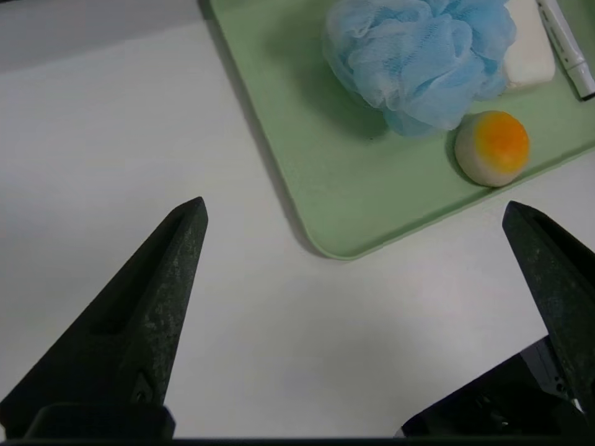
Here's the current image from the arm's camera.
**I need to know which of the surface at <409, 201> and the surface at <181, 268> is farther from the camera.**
The surface at <409, 201> is deeper.

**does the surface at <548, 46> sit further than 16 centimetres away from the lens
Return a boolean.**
True

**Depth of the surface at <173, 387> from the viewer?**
The camera is 29 centimetres from the surface at <173, 387>.

